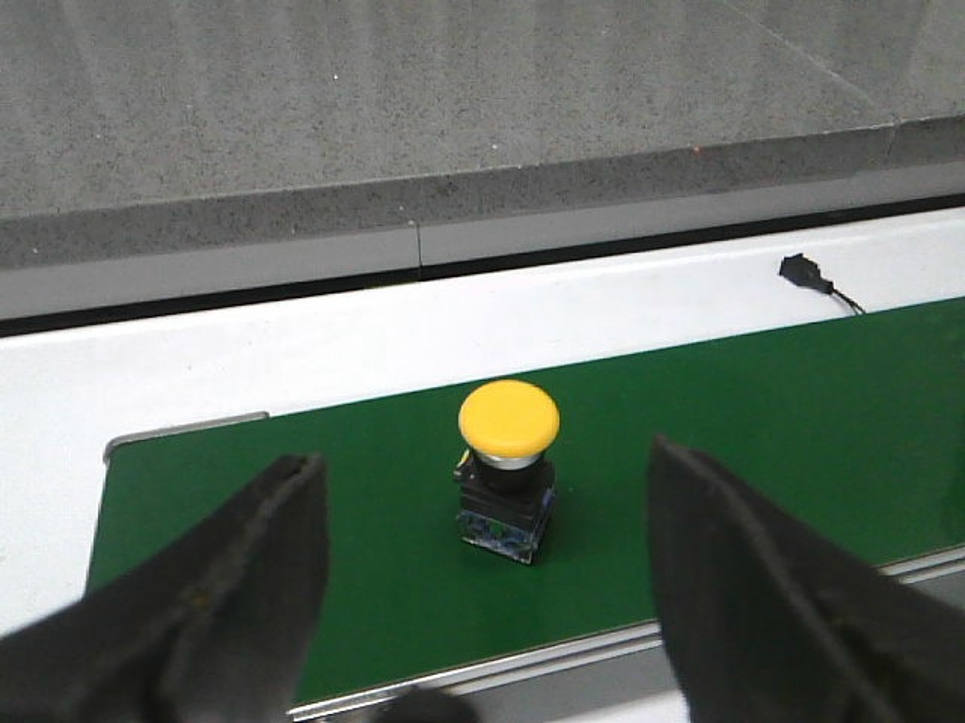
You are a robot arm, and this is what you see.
The yellow button seen at (507, 417): how wide (inches)? Number only.
1.4
